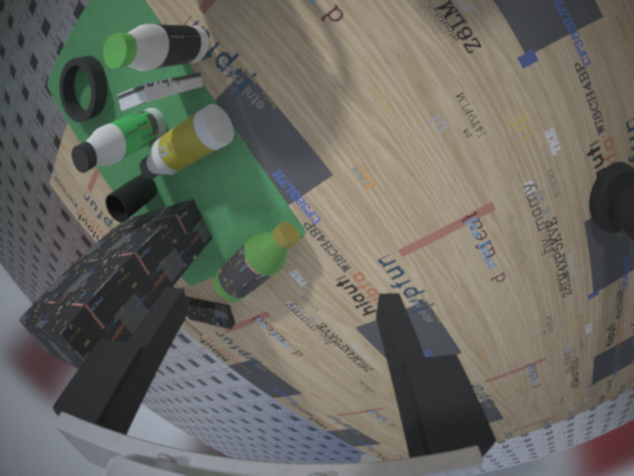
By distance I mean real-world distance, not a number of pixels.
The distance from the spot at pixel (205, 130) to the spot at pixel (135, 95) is 8 cm.
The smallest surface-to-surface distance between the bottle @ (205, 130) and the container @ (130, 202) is 3 cm.
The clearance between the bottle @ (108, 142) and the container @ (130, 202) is 5 cm.
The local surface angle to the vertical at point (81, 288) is 0 deg.
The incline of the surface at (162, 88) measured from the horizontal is 90 deg.
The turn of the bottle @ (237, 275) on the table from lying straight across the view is 47 deg.
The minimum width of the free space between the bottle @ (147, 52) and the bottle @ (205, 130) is 5 cm.
